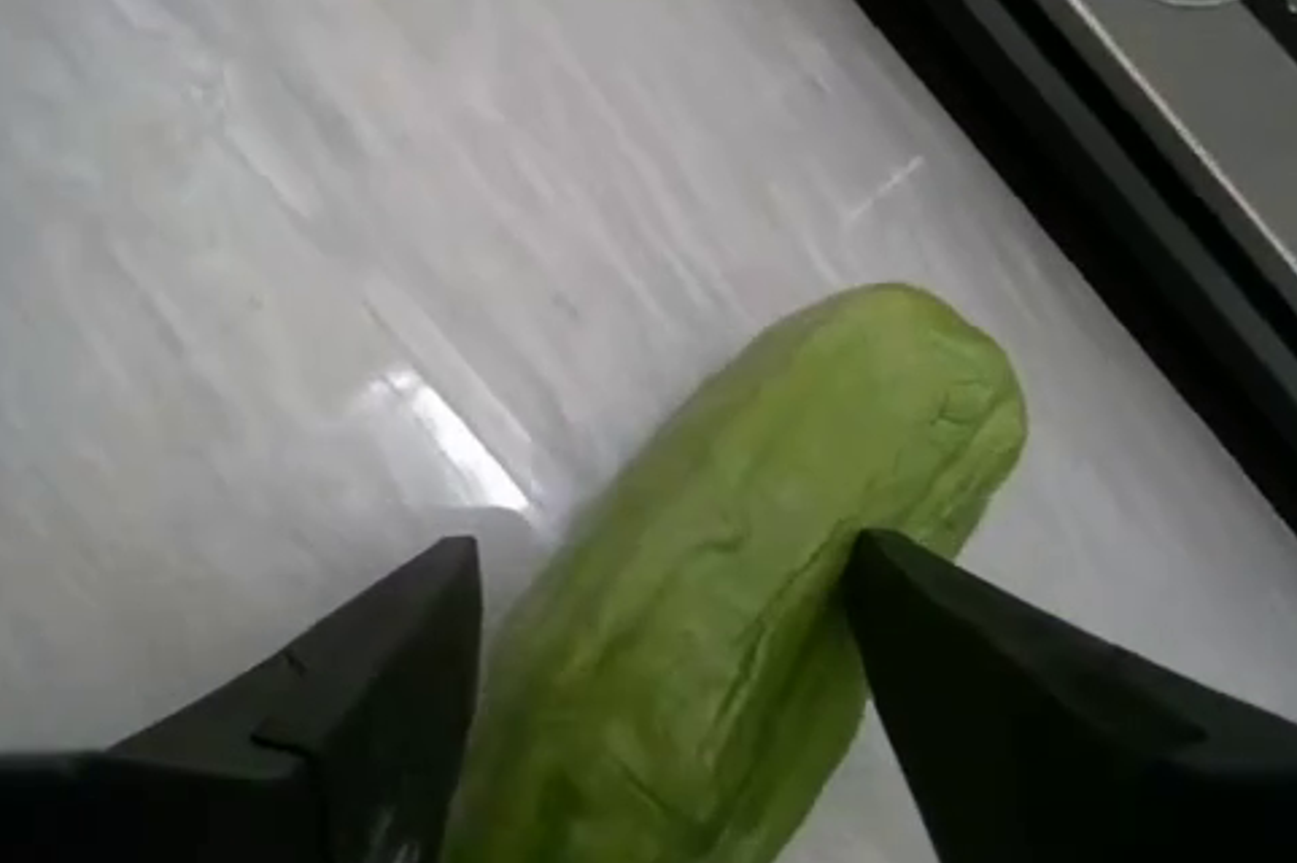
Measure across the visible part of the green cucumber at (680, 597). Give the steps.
Real size ≈ 4.5 cm
Edge pixels: (575, 530), (861, 713)
Size in the image = √((861 - 575)² + (713 - 530)²) = 340 px
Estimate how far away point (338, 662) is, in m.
0.071
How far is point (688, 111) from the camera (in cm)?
16.2
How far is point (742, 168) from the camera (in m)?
0.162
